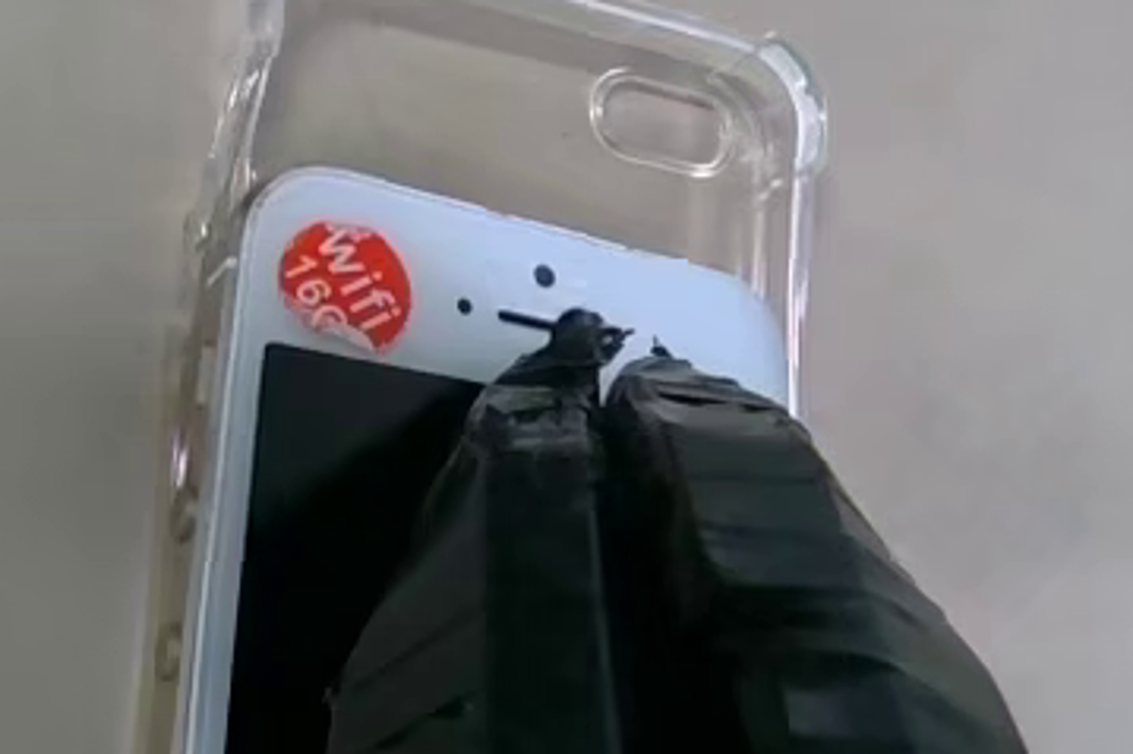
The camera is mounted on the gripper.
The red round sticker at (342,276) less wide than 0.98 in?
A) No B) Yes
B)
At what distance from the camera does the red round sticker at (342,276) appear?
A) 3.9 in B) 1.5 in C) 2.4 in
A)
